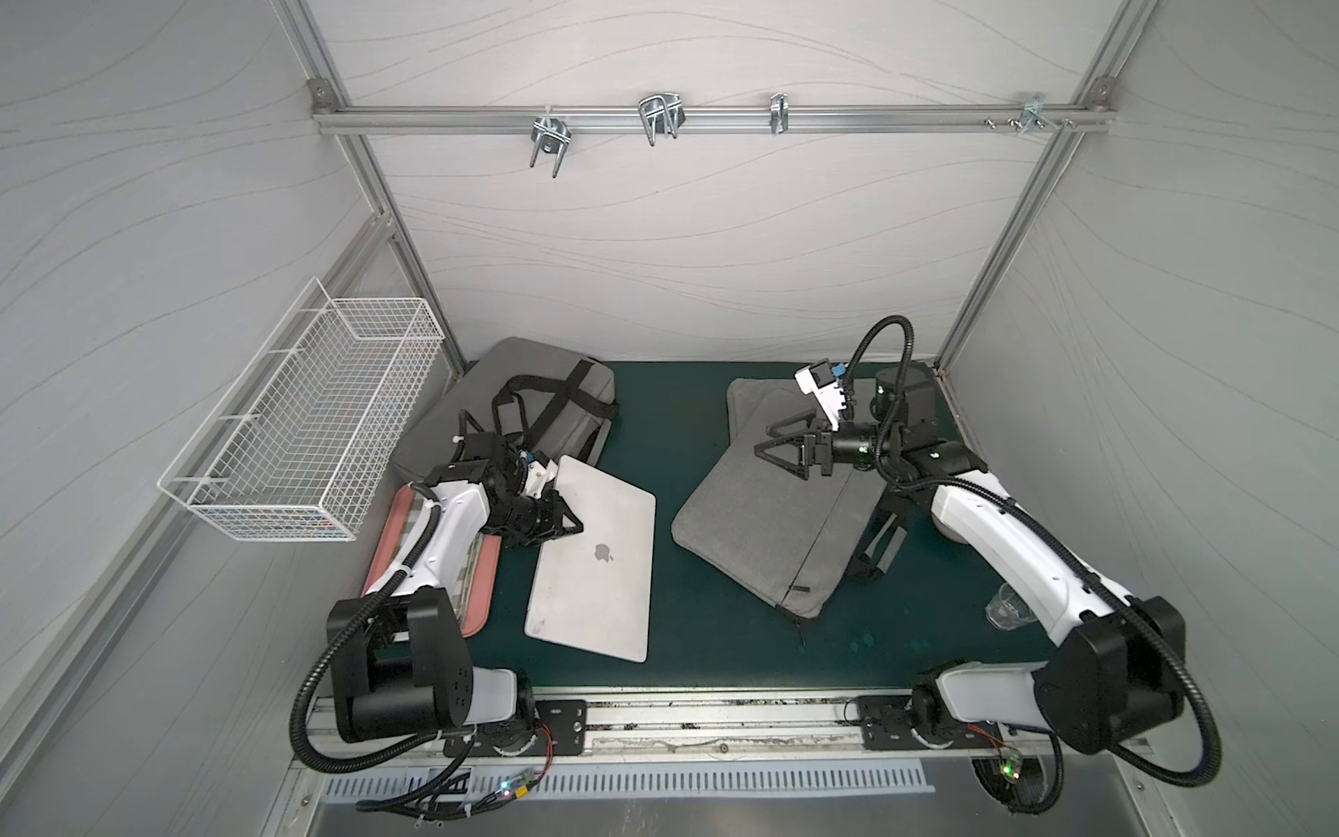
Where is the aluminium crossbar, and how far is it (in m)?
(325, 118), 0.778 m
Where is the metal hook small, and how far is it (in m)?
(780, 116), 0.798 m
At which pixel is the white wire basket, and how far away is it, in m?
(307, 438), 0.705 m
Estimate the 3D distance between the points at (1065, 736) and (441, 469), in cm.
69.6
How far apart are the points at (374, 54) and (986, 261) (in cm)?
115.6
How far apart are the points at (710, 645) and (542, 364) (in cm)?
69.8
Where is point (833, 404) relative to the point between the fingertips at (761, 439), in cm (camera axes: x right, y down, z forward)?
8.6, -5.1, -5.8
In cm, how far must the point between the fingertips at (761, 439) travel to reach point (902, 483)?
20.3
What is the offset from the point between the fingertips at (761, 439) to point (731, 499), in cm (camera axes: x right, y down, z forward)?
-2.5, 12.3, 20.7
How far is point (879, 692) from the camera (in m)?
0.814
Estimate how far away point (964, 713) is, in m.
0.621
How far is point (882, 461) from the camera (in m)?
0.625
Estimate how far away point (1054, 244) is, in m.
0.926
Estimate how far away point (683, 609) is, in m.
0.891
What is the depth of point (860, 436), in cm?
66.9
